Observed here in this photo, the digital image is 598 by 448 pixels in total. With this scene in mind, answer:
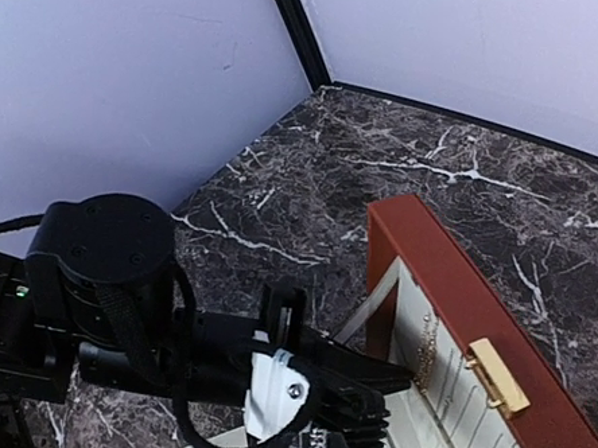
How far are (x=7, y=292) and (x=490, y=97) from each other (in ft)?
1.918

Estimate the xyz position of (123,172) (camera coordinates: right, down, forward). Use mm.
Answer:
(-269, -77, 669)

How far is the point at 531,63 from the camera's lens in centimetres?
48.1

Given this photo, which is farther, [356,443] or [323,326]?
[323,326]

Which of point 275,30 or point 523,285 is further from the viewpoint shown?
point 275,30

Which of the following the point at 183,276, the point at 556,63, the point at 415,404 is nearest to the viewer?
the point at 183,276

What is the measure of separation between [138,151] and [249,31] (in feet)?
0.888

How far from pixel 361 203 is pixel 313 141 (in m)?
0.166

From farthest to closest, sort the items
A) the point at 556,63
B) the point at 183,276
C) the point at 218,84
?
the point at 218,84 → the point at 556,63 → the point at 183,276

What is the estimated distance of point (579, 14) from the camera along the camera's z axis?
386mm

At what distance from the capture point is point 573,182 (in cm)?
46.1

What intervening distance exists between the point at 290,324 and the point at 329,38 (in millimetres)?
622

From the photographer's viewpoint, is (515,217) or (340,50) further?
(340,50)

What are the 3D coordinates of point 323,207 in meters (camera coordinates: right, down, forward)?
(0.031, -0.020, 0.577)

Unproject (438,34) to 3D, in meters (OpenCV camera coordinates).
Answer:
(0.186, -0.254, 0.562)

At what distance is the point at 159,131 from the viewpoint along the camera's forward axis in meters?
0.685

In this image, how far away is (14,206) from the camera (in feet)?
1.873

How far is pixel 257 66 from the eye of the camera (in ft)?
2.491

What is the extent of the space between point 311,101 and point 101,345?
0.623m

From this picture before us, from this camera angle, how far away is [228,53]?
711 millimetres

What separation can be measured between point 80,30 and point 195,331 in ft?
1.645

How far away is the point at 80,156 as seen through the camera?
24.18 inches

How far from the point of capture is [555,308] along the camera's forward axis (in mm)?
376
